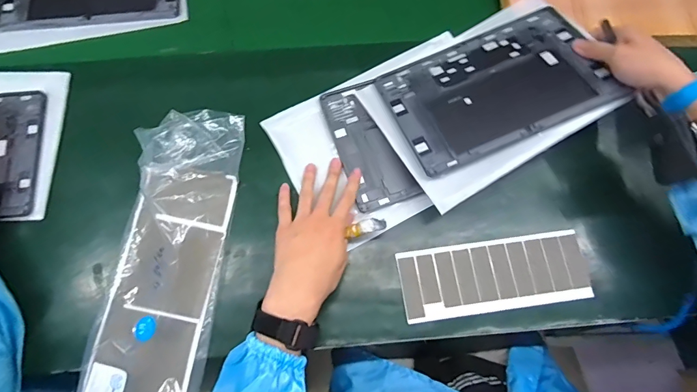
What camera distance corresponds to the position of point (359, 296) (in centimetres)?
46.3

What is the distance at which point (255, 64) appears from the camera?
0.567 meters

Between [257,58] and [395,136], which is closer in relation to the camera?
[395,136]

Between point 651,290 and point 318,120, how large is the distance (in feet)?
1.473

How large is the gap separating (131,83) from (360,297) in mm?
404

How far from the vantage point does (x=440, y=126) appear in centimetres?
48.7

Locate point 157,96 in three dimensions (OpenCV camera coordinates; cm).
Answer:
(-25.4, -13.3, 54.1)

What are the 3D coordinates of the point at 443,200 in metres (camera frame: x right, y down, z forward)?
(0.106, 0.005, 0.455)

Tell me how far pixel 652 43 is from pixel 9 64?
0.784 meters

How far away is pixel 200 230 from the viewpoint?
46.9 centimetres

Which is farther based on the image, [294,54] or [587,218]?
[294,54]

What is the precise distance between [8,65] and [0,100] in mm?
50

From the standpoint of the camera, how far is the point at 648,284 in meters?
0.479

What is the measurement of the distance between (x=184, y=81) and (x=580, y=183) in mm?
532

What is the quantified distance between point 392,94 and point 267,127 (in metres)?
0.165

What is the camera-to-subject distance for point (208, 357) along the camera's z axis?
445mm

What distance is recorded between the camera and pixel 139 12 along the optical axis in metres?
0.575

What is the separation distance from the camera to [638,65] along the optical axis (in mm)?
438

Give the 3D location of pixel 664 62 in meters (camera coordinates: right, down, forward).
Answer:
(0.330, -0.140, 0.426)

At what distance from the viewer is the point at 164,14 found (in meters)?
0.582
